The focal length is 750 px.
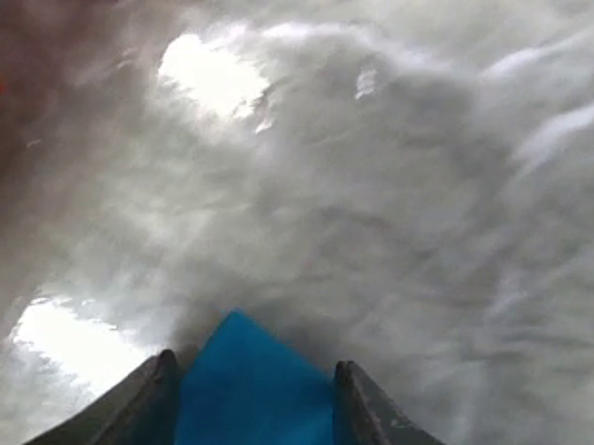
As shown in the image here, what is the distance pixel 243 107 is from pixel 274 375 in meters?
0.054

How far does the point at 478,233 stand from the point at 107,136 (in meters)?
0.075

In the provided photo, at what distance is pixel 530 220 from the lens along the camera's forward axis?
14.8 centimetres

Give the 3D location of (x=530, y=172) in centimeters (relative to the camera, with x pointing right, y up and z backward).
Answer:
(4.5, 0.9, -14.7)

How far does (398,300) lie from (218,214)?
40 mm

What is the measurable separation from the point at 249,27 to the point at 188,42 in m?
0.012

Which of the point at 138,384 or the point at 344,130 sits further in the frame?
the point at 344,130

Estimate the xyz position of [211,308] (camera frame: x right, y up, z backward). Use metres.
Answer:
(-0.018, -0.018, -0.152)

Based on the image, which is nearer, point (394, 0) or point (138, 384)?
point (138, 384)

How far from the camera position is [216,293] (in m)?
0.151

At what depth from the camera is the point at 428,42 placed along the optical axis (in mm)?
145

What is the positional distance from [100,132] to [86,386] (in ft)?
0.173

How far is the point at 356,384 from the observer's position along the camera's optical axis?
0.414 feet

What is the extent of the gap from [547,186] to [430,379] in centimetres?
4.5

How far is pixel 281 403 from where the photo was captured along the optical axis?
152mm

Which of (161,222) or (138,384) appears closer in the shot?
(138,384)

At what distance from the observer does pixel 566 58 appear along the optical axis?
144 mm

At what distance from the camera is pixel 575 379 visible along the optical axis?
15.1cm

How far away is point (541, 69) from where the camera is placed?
0.475 feet

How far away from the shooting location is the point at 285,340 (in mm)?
152

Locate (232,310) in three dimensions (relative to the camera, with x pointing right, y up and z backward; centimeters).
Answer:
(-1.3, -1.8, -15.2)
